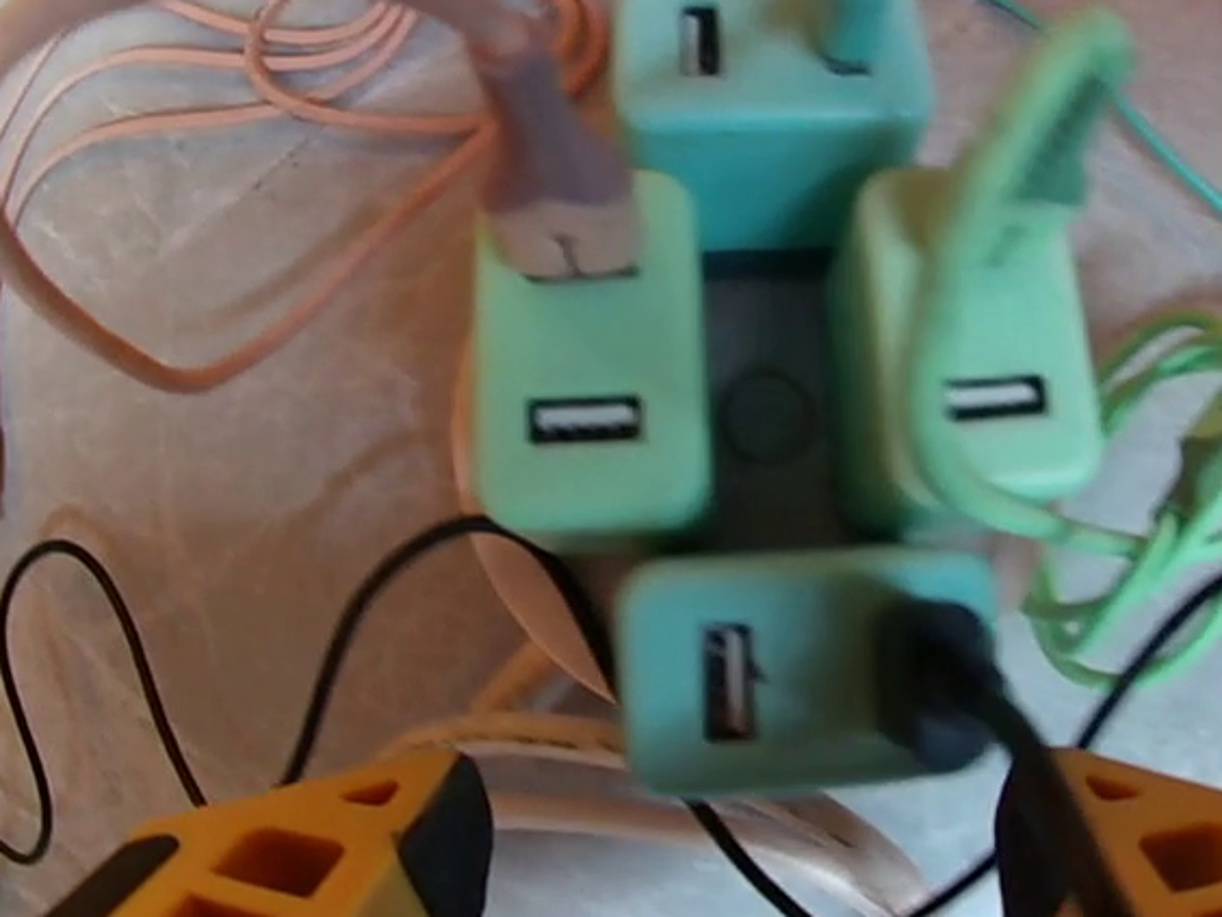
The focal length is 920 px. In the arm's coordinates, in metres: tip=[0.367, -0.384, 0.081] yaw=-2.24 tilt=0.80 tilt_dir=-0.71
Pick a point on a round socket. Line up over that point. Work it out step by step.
Round socket: pixel (776, 393)
Spot straight below the gripper: (750, 776)
Offset right in the picture ≈ 0.005 m
Offset up in the picture ≈ 0.047 m
Picture right, in the arm's axes = (cos(yaw), sin(yaw)) = (cos(-2.24), sin(-2.24)) = (-0.620, -0.784)
Picture up, in the arm's axes = (-sin(yaw), cos(yaw)) = (0.784, -0.620)
Move = offset right · picture right + offset up · picture up = 0.005 · (-0.620, -0.784) + 0.047 · (0.784, -0.620) = (0.034, -0.033) m
Goal = tip + move = (0.367, -0.384) + (0.034, -0.033) = (0.401, -0.417) m
Distance to move = √(0.034² + (-0.033)²) = 0.047 m
Lined up to begin with (within 0.02 m)? 0.047 ≥ 0.02, so no
